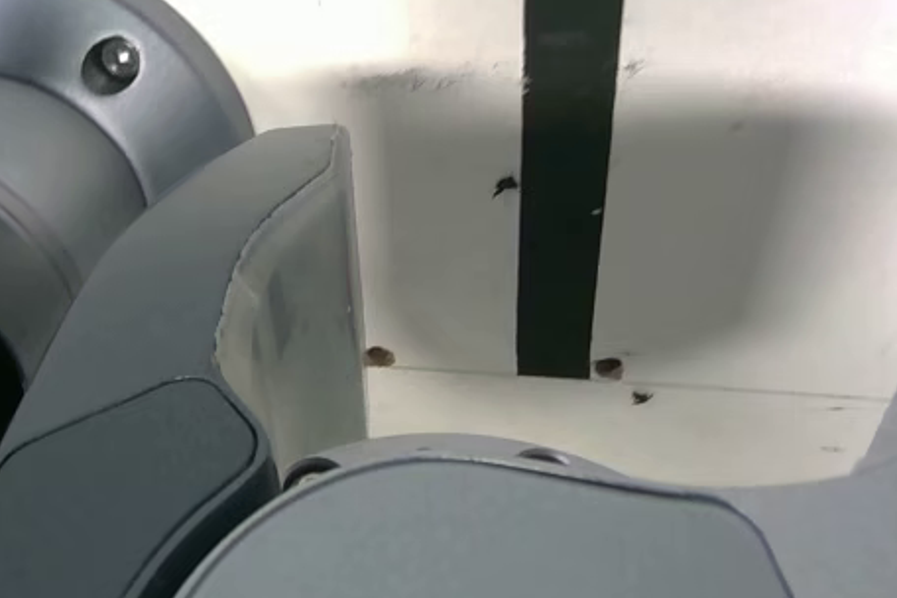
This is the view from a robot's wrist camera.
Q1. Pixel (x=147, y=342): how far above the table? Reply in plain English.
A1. Relative to the table, the height of pixel (x=147, y=342) is 108 mm.

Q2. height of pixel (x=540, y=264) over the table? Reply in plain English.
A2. Pixel (x=540, y=264) is 0 mm above the table.

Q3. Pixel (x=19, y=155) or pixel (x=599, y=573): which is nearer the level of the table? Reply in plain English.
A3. Of pixel (x=19, y=155) and pixel (x=599, y=573), pixel (x=19, y=155) is lower.

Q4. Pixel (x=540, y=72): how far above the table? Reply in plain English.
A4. Relative to the table, the height of pixel (x=540, y=72) is 0 mm.

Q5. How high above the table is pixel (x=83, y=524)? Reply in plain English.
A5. Measured up from the table, pixel (x=83, y=524) is at 128 mm.

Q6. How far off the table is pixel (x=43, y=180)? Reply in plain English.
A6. Measured up from the table, pixel (x=43, y=180) is at 45 mm.

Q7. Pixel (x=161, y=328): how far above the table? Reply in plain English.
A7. Pixel (x=161, y=328) is 107 mm above the table.

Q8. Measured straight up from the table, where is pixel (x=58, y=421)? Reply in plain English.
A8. Measured up from the table, pixel (x=58, y=421) is at 119 mm.

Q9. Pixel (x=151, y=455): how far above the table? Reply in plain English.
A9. Relative to the table, the height of pixel (x=151, y=455) is 121 mm.

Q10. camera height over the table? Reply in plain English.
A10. The camera is 161 mm above the table.

